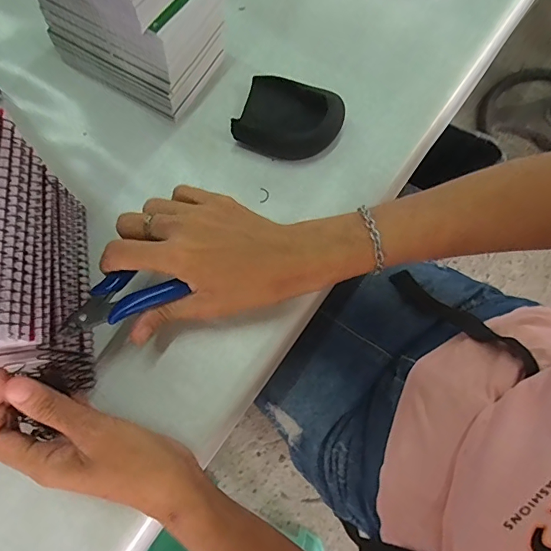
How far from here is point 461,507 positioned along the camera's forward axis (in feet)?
0.904

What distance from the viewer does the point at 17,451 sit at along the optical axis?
0.268 m

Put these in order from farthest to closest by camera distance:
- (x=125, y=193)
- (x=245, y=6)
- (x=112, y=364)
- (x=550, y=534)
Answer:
(x=245, y=6) → (x=125, y=193) → (x=112, y=364) → (x=550, y=534)

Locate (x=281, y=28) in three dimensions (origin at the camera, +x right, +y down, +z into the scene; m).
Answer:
(0.005, -0.237, 0.418)

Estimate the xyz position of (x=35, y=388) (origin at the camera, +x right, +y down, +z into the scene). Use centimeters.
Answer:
(-14.8, 7.0, 27.0)

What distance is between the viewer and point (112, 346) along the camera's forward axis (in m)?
0.346

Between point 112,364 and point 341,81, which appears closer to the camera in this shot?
point 112,364

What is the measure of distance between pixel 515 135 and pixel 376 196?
1.139m

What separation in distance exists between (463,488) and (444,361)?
0.133 m

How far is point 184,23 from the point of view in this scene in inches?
13.10

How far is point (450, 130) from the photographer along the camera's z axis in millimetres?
922

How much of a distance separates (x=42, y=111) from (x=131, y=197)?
13.0 centimetres

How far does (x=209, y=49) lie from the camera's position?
14.65 inches

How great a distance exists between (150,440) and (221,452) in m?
0.867

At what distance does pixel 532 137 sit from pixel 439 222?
121.7cm

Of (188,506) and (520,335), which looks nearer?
(188,506)

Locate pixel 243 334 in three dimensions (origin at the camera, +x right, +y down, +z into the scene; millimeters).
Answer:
(-25, 46, 343)

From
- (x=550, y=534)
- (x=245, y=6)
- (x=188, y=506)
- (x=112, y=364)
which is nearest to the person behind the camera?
(x=550, y=534)

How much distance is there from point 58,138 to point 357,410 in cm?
40.6

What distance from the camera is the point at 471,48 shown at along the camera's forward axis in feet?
1.345

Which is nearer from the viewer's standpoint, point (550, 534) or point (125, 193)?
point (550, 534)

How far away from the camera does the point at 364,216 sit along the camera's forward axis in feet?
0.997

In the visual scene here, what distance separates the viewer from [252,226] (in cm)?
30.0
